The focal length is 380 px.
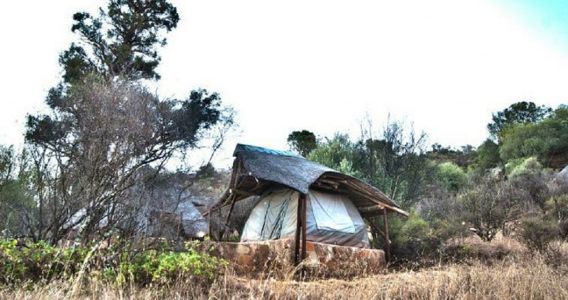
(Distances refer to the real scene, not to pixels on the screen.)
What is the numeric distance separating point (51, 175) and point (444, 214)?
15.5 metres

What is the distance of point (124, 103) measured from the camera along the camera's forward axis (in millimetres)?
8190

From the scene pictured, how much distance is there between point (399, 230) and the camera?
1544 cm

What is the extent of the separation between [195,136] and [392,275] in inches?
261

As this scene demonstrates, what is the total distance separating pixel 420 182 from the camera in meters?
21.7

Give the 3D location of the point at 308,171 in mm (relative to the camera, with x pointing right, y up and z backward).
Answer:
(752, -674, -12805)

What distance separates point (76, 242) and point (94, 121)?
2.74m

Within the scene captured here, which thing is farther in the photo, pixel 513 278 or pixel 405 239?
pixel 405 239

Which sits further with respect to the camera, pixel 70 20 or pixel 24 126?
pixel 70 20

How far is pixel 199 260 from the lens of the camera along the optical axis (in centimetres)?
605

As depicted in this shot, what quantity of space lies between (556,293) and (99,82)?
37.1 feet

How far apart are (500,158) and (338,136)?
2948cm

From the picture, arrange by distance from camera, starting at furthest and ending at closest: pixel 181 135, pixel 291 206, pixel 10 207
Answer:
pixel 291 206 → pixel 181 135 → pixel 10 207

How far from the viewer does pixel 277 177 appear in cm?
1157

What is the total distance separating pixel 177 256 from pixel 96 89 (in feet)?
14.6

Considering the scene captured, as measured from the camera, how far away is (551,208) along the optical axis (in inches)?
706

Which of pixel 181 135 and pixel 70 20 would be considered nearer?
pixel 181 135

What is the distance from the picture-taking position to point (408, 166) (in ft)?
69.5

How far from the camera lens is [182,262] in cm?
572

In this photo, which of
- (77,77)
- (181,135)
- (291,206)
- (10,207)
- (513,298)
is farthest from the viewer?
(77,77)

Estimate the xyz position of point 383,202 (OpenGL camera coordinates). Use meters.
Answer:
(3.30, -1.74, -13.72)

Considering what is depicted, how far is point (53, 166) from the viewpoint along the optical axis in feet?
24.6

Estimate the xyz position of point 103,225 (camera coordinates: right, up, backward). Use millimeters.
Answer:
(-3525, -1457, -7244)
